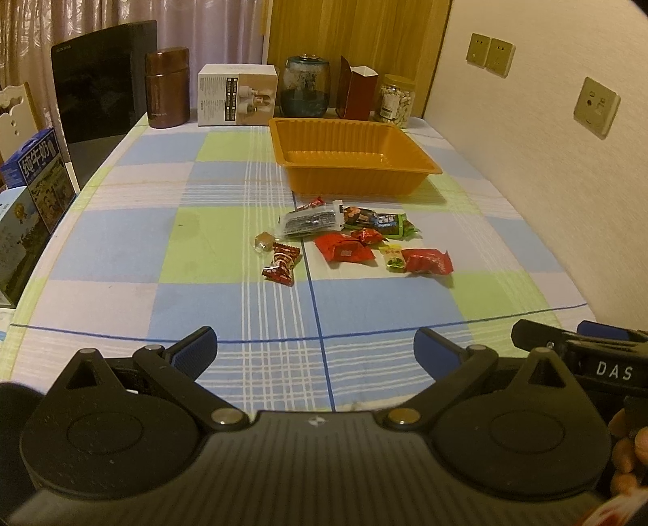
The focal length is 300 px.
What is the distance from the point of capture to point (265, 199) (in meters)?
0.455

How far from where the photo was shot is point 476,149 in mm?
657

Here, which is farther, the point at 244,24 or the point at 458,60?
the point at 244,24

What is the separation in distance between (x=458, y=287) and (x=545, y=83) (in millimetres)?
475

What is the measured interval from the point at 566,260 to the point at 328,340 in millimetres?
476

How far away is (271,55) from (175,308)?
70.7 centimetres

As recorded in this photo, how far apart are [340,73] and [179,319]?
734mm

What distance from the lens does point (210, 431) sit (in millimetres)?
56

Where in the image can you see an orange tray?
(352, 162)

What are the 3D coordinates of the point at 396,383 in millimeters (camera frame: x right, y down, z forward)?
(77, 122, 265)

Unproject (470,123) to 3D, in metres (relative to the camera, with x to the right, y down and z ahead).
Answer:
(0.403, -0.349, 0.667)

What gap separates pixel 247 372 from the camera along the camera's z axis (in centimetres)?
25.7

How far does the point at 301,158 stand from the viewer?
56.5 cm

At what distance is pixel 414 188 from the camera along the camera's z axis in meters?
0.499

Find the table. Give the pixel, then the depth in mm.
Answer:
(122, 259), 327 mm

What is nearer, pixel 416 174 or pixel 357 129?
pixel 416 174

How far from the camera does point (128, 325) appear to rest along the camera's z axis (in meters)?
0.266

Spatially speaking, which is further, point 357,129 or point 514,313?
point 357,129

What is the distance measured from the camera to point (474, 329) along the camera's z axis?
0.317 m
